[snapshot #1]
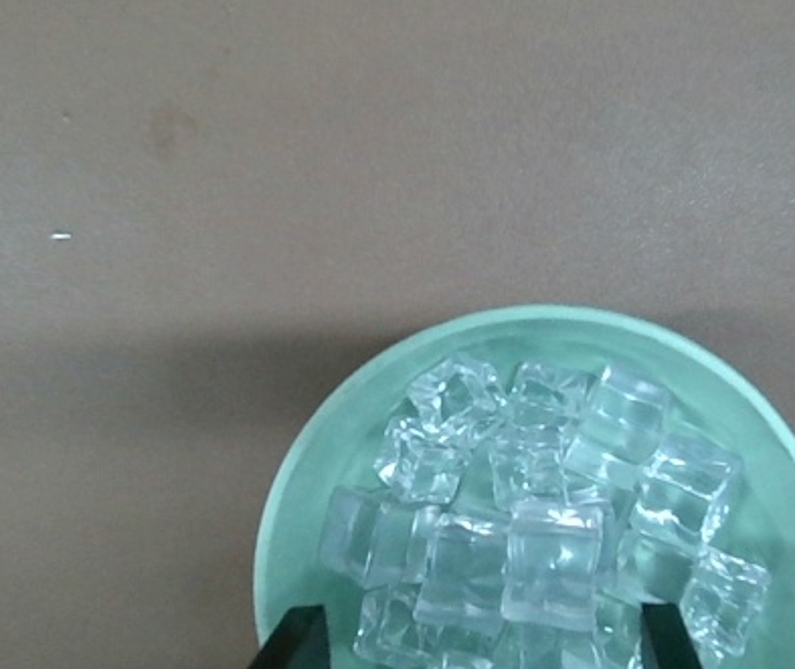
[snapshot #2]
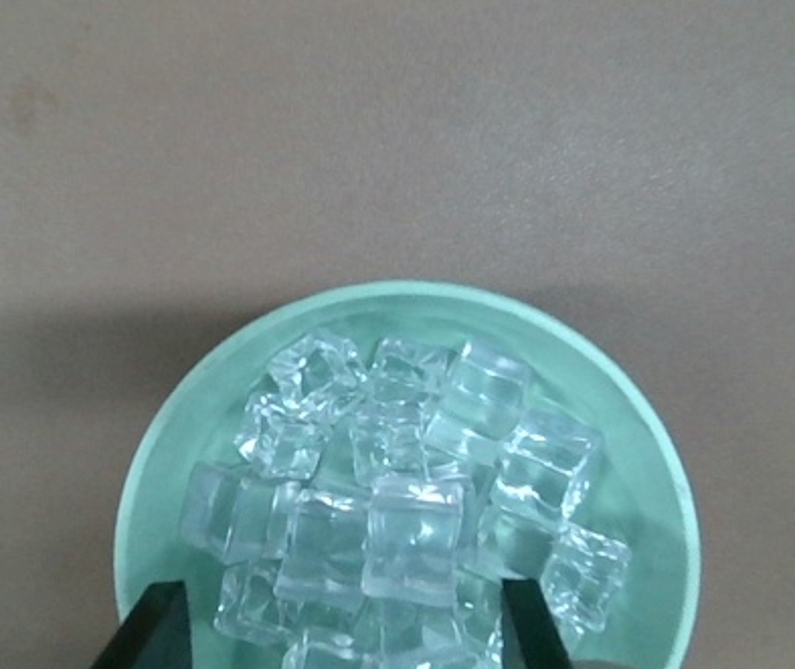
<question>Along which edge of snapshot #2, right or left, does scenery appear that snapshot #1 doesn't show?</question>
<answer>right</answer>
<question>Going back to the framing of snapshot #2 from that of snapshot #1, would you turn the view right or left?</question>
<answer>right</answer>
